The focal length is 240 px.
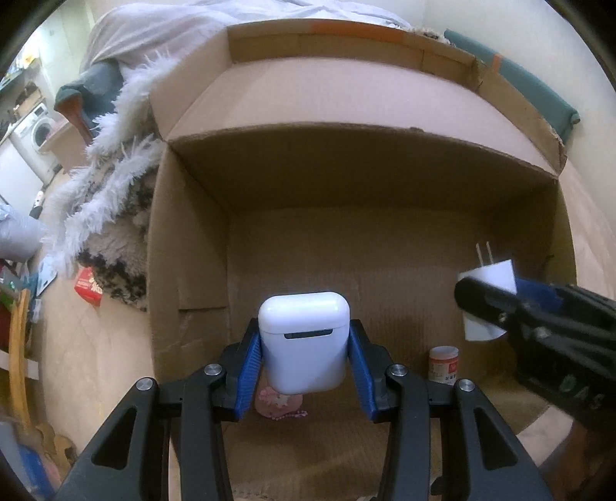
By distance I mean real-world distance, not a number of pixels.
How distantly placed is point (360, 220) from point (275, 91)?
0.400ft

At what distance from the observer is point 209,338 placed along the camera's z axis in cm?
13.9

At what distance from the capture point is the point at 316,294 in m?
0.103

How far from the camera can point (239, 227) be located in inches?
7.49

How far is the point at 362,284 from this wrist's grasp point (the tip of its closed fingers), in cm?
7.4

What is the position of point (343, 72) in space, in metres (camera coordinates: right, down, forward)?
(0.029, -0.144, 0.137)

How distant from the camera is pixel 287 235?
0.191m

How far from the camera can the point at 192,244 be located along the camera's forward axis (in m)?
0.123

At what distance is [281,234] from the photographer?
7.50 inches

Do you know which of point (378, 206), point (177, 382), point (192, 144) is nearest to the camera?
point (177, 382)

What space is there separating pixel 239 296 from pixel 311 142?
12.9 centimetres

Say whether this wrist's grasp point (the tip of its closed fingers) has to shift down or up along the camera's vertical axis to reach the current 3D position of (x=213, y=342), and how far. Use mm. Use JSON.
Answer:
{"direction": "down", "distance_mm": 19}

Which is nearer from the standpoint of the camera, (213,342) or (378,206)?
(213,342)

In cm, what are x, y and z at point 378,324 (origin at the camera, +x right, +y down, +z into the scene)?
(5.9, 5.1, 18.2)

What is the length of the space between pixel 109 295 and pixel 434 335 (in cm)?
34.7

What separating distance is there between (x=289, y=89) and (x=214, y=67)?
0.292 feet

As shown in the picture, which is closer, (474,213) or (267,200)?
(267,200)

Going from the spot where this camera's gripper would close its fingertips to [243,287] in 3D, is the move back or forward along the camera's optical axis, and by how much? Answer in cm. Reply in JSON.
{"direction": "forward", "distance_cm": 5.4}

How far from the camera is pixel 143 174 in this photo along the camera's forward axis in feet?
0.479

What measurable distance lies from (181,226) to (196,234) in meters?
0.018

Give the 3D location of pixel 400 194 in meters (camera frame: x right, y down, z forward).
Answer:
(0.073, -0.052, 0.167)

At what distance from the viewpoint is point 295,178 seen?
0.459 ft

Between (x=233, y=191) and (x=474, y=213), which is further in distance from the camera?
(x=474, y=213)

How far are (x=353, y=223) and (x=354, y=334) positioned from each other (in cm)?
11.4

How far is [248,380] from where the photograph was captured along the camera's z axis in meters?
0.079

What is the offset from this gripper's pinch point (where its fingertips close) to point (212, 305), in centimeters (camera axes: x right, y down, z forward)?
(-6.3, -0.6, 2.0)

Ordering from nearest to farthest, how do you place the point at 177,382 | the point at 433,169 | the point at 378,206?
the point at 177,382, the point at 433,169, the point at 378,206
